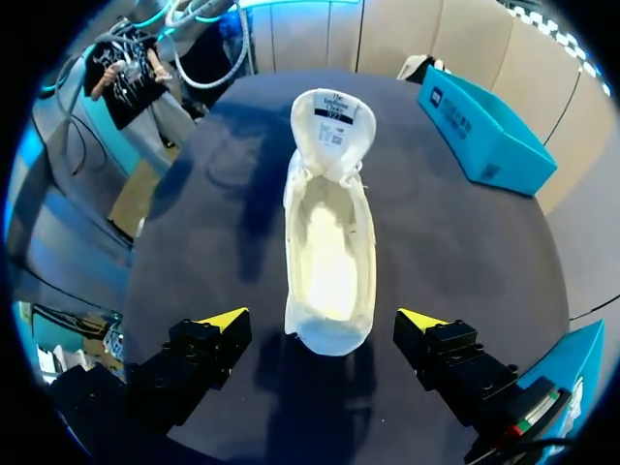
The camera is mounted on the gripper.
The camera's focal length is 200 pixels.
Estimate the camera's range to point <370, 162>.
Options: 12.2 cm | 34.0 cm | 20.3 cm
34.0 cm
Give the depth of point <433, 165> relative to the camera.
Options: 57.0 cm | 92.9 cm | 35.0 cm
35.0 cm
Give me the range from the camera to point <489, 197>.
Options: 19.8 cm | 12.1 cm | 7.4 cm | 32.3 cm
32.3 cm
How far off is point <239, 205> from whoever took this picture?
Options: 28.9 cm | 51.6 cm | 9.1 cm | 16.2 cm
28.9 cm
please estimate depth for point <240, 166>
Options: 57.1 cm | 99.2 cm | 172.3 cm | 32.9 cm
32.9 cm
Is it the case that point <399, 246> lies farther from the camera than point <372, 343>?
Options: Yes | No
Yes
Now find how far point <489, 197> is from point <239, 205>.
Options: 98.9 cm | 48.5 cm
48.5 cm
